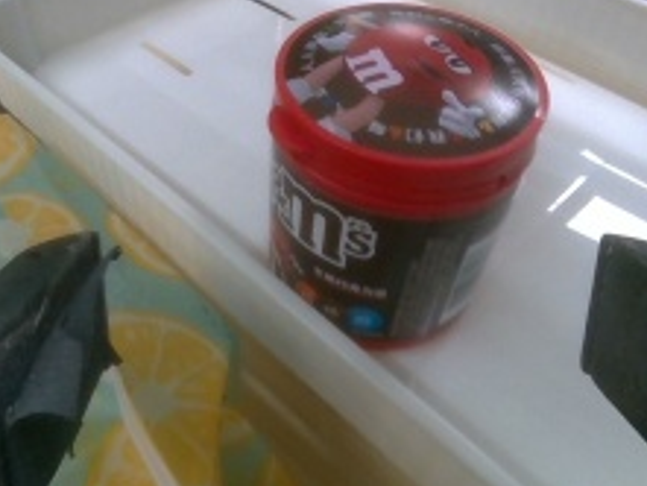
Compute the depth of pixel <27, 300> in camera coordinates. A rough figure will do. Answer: Roughly 74 mm
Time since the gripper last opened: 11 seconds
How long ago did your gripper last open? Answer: 11 seconds ago
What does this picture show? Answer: A brown M&M's container with a red lid stands in a white tray, with a citrus-patterned surface beside it and dark gripper fingers at the edges.
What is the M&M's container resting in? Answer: It is resting in a white tray.
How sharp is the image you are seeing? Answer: Slightly blurry and low in detail
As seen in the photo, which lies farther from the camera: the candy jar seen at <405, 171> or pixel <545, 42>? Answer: Pixel <545, 42>
